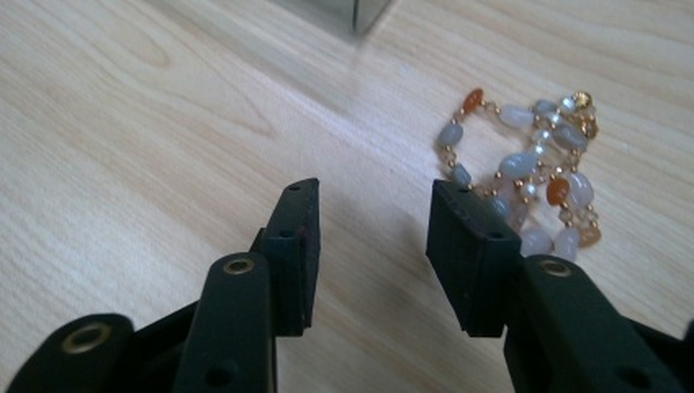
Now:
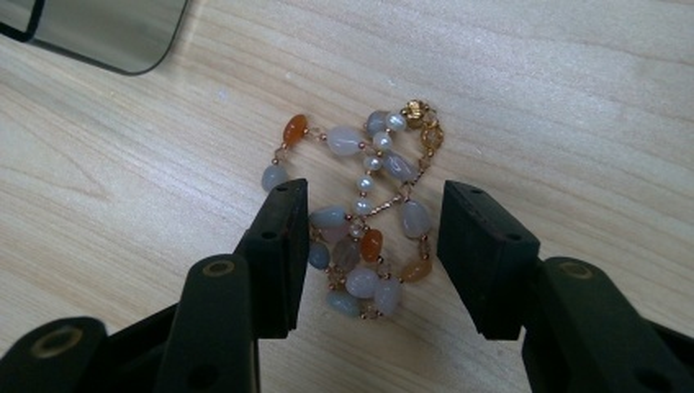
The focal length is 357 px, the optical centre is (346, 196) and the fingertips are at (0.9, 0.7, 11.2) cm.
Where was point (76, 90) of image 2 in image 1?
[269, 46]
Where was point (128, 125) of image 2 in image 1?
[312, 79]
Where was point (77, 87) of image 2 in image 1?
[272, 43]
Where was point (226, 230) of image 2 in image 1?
[392, 181]
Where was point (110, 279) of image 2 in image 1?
[253, 215]
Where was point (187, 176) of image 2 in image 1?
[360, 128]
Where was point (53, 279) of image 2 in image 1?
[188, 208]
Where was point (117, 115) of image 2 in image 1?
[304, 70]
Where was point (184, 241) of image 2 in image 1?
[345, 187]
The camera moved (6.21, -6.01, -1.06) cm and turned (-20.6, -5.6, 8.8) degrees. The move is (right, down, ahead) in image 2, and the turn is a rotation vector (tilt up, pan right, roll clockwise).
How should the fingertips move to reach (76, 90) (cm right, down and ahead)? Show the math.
Same point in image 1: (269, 46)
Lens distortion: small
With the camera's turn undone = (269, 46) rotated by (20.6, 5.6, -8.8) degrees = (252, -119)
Disparity in y = -119 - 90 = -209 px
Pixels from centre = -119 - 196 = -315 px
Depth = (focal length × move down - pixels from centre × move ahead) / disparity = (357 × (-6.01) - (-315) × (-1.06)) / (-209) = (-2145.57 - 333.9) / (-209) = -2479.47 / (-209) = 11.9 cm
Right of the camera = (x - centre x) × depth / focal length = (76 - 346) × 11.9 / 357 = -9.0 cm
Down from the camera = (y - centre y) × depth / focal length = (90 - 196) × 11.9 / 357 = -3.5 cm
From the fingertips = (right, down, depth) - fingertips = (-9.0, -3.5, 11.9) - (0.9, 0.7, 11.2) = (-9.9, -4.2, 0.7) cm
Is that point where the fingertips would close? no
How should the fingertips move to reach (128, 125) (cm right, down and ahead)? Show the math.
Same point in image 1: (312, 79)
Lens distortion: small
With the camera's turn undone = (312, 79) rotated by (20.6, 5.6, -8.8) degrees = (311, -82)
Disparity in y = -82 - 125 = -207 px
Pixels from centre = -82 - 196 = -278 px
Depth = (focal length × move down - pixels from centre × move ahead) / disparity = (357 × (-6.01) - (-278) × (-1.06)) / (-207) = (-2145.57 - 294.68) / (-207) = -2440.25 / (-207) = 11.8 cm
Right of the camera = (x - centre x) × depth / focal length = (128 - 346) × 11.8 / 357 = -7.2 cm
Down from the camera = (y - centre y) × depth / focal length = (125 - 196) × 11.8 / 357 = -2.3 cm
From the fingertips = (right, down, depth) - fingertips = (-7.2, -2.3, 11.8) - (0.9, 0.7, 11.2) = (-8.1, -3.0, 0.6) cm
Is that point where the fingertips would close? no
